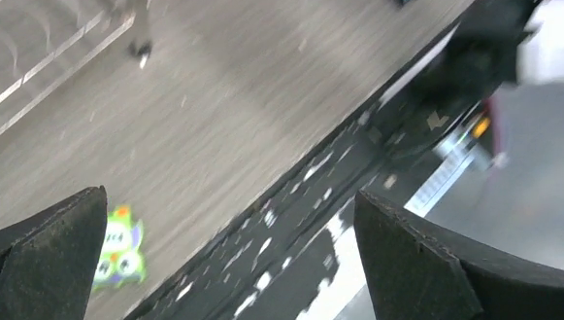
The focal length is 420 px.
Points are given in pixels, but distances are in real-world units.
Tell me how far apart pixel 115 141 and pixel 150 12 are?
6.16 inches

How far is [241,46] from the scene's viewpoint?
18.75 inches

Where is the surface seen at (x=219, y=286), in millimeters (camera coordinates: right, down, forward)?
(-60, 121, 401)

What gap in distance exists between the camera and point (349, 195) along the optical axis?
46.5cm

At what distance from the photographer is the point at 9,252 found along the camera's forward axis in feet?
0.268

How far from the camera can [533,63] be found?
38.8 cm

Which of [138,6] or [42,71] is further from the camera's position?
[42,71]

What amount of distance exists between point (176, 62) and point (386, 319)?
15.27 inches

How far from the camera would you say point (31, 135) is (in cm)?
38.5

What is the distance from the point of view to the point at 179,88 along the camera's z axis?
1.449 ft

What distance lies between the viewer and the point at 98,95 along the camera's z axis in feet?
1.358

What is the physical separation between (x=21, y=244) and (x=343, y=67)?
1.505 feet

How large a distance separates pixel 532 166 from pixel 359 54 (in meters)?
0.252

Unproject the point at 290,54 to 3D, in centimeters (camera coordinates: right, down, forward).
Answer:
(0.9, -12.3, 49.2)

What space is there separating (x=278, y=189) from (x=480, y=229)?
0.238 metres

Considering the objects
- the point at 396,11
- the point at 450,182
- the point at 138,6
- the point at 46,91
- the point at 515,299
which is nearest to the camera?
the point at 515,299

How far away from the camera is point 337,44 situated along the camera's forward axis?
0.514 meters

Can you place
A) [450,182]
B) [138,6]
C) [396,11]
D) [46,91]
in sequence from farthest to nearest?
[396,11] → [450,182] → [46,91] → [138,6]

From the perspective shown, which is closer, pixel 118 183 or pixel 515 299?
pixel 515 299

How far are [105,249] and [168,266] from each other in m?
0.062

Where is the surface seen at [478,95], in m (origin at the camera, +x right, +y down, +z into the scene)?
(0.196, -0.065, 0.443)

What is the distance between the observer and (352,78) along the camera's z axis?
1.666ft

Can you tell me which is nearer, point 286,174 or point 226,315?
point 226,315
